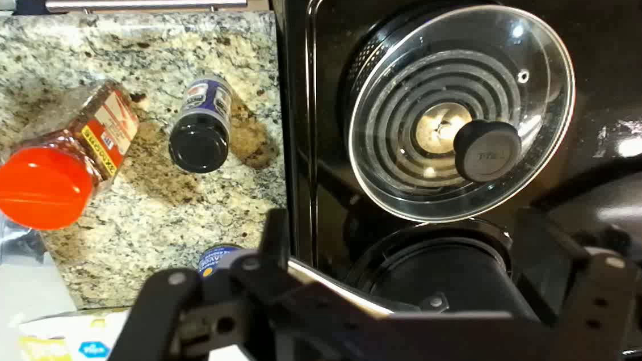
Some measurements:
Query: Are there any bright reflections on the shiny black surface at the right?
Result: Yes, bright glare spots
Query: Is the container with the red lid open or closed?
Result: Closed
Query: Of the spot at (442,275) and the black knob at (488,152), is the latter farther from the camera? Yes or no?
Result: no
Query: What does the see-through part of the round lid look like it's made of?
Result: Clear glass
